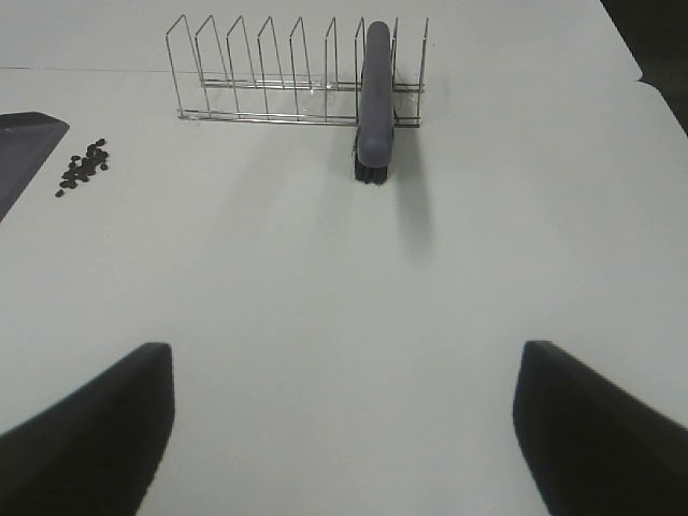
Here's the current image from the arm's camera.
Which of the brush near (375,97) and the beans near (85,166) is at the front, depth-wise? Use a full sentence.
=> In this photo, of the brush near (375,97) and the beans near (85,166), the one closer to the camera is the brush.
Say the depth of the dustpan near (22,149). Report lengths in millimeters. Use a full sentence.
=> Measured from the camera, the dustpan near (22,149) is 622 mm away.
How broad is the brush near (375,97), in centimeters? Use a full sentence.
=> A gripper closing on the brush near (375,97) needs an opening of about 3.1 cm.
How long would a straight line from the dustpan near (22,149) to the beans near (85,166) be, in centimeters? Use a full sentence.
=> The distance of the dustpan near (22,149) from the beans near (85,166) is about 9.0 cm.
